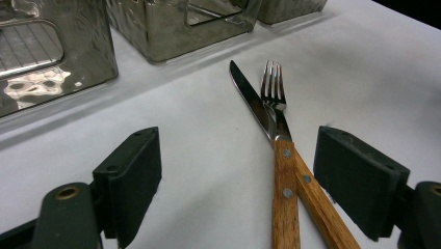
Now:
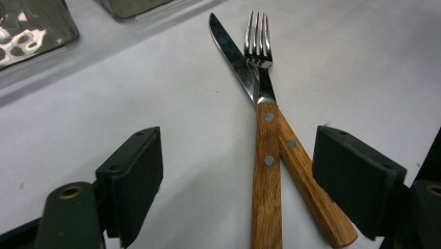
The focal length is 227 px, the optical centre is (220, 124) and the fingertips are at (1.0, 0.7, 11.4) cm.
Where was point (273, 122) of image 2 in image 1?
[290, 158]
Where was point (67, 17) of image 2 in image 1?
[111, 59]
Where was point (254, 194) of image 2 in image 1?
[273, 225]
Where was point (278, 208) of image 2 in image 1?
[297, 239]
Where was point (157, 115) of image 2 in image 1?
[182, 146]
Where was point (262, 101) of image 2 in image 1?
[279, 138]
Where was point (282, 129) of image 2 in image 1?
[298, 165]
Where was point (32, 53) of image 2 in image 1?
[78, 87]
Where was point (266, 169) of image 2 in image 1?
[285, 201]
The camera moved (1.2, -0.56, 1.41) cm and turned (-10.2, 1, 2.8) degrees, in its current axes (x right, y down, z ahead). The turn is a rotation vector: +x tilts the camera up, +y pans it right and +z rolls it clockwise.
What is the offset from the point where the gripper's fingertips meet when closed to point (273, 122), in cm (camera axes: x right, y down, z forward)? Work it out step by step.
In image 1: (290, 158)
Lens distortion: small
With the camera's turn undone = (290, 158) rotated by (10.2, -1, -2.8) degrees = (286, 114)
Disparity in x = 286 - 273 = 13 px
Pixels from centre = 286 - 220 = 66 px
Depth = (focal length * move right - pixels from centre * move ahead) / disparity = (227 * 1.2 - 66 * 1.41) / 13 = (272.4 - 93.06) / 13 = 179.34 / 13 = 13.8 cm
Right of the camera = (x - centre x) * depth / focal length = (273 - 220) * 13.8 / 227 = 3.2 cm
Down from the camera = (y - centre y) * depth / focal length = (122 - 124) * 13.8 / 227 = -0.1 cm
From the fingertips = (right, down, depth) - fingertips = (3.2, -0.1, 13.8) - (1.0, 0.7, 11.4) = (2.2, -0.8, 2.4) cm
Between the fingers? no
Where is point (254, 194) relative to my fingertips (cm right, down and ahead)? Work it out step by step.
In image 1: (273, 225)
Lens distortion: small
With the camera's turn undone = (273, 225) rotated by (10.2, -1, -2.8) degrees = (269, 177)
Disparity in y = 177 - 194 = -17 px
Pixels from centre = 177 - 124 = 53 px
Depth = (focal length * move down - pixels from centre * move ahead) / disparity = (227 * (-0.56) - 53 * 1.41) / (-17) = (-127.12 - 74.73) / (-17) = -201.85 / (-17) = 11.9 cm
Right of the camera = (x - centre x) * depth / focal length = (254 - 220) * 11.9 / 227 = 1.8 cm
Down from the camera = (y - centre y) * depth / focal length = (194 - 124) * 11.9 / 227 = 3.7 cm
From the fingertips = (right, down, depth) - fingertips = (1.8, 3.7, 11.9) - (1.0, 0.7, 11.4) = (0.8, 3.0, 0.5) cm
Between the fingers? no
